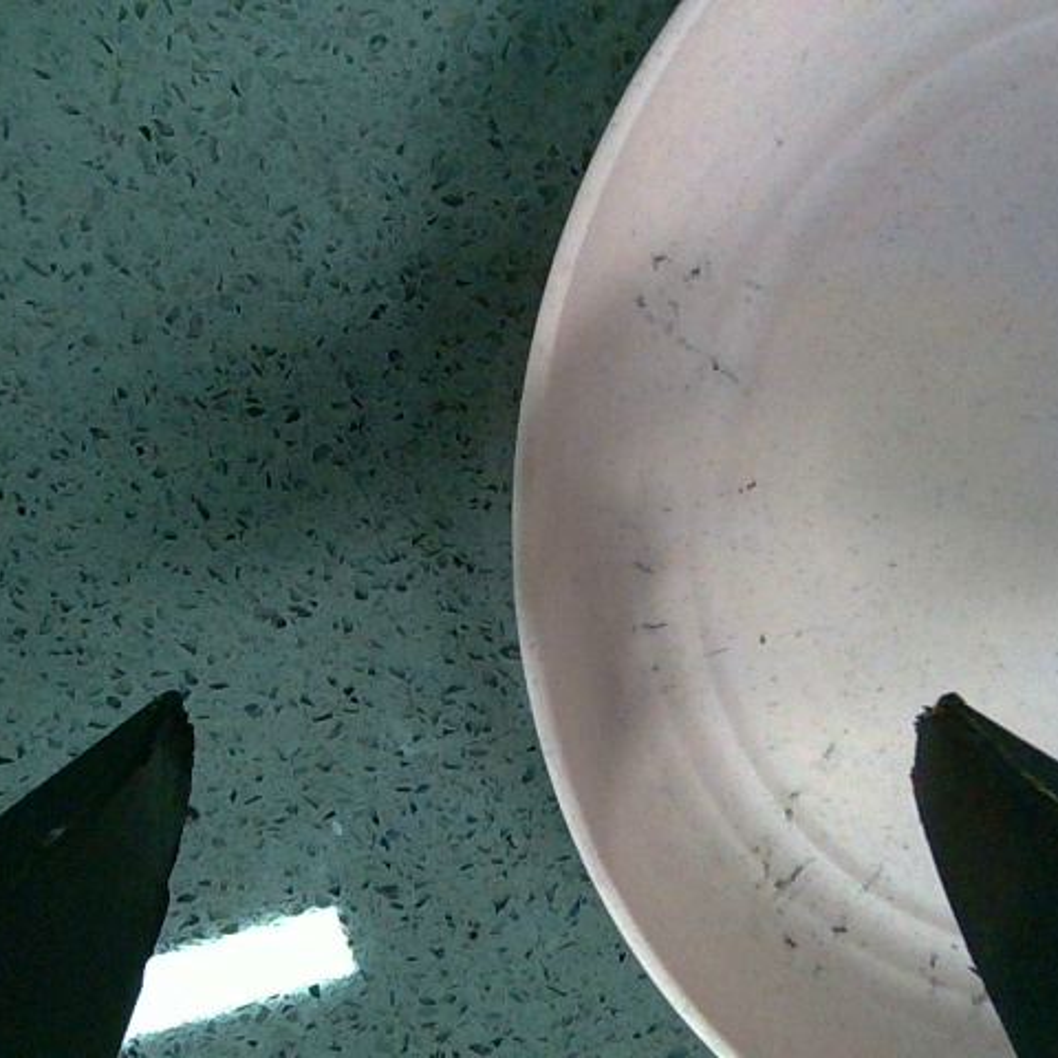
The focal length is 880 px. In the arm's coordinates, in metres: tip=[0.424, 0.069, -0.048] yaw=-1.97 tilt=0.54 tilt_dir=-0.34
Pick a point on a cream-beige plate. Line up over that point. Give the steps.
Cream-beige plate: pixel (849, 430)
Spot straight below the gripper: (542, 704)
Gap right in the image ≈ 0.049 m
Gap up in the image ≈ 0.041 m
Image right, in the arm's axes = (cos(yaw), sin(yaw)) = (cos(-1.97), sin(-1.97)) = (-0.389, -0.921)
Image up, in the arm's axes = (-sin(yaw), cos(yaw)) = (0.921, -0.389)
Move = gap right × image right + gap up × image up = 0.049 × (-0.389, -0.921) + 0.041 × (0.921, -0.389) = (0.019, -0.061) m
Target = tip + move = (0.424, 0.069) + (0.019, -0.061) = (0.443, 0.008) m
Length of the move = √(0.019² + (-0.061)²) = 0.064 m
Lined up before moving (within 0.02 m)? 0.064 ≥ 0.02, so no
